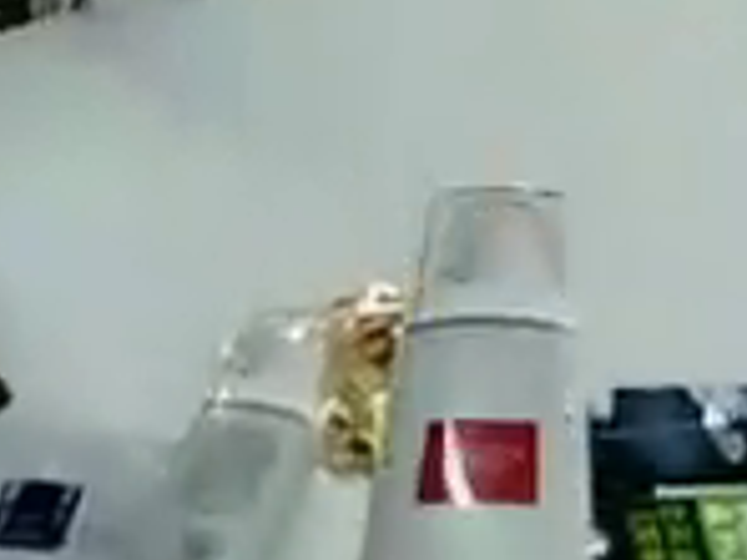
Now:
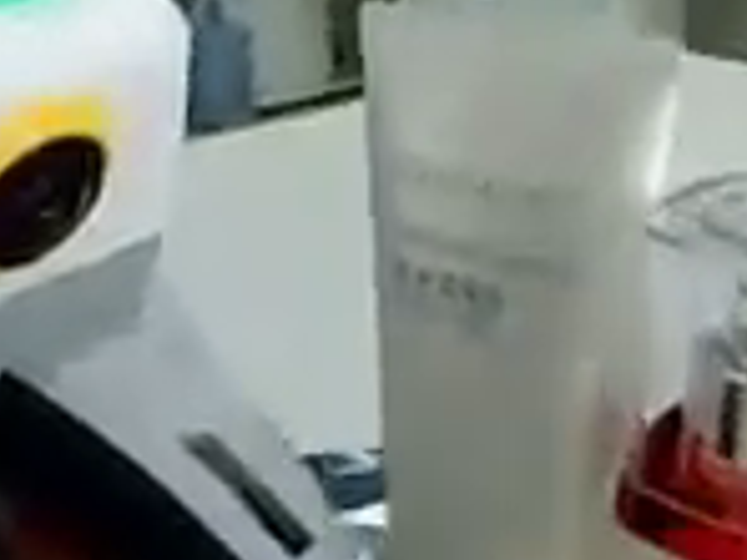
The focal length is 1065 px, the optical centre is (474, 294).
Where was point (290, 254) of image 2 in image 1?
[614, 78]
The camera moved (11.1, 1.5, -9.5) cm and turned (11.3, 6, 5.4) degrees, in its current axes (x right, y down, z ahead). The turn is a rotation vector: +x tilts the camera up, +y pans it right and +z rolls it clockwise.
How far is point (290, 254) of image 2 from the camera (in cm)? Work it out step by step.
In image 1: (614, 78)
Lens distortion: small
With the camera's turn undone = (614, 78) rotated by (-11.3, -6, -5.4) degrees = (489, 285)
Parallax in x = 489 − 290 = 199 px
Pixels from centre = 489 − 474 = 15 px
Depth = (focal length × move right − pixels from centre × move ahead) ÷ parallax = (1065 × 11.1 − 15 × (-9.5)) ÷ 199 = (11821.5 − (-142.5)) ÷ 199 = 11964 ÷ 199 = 60.1 cm
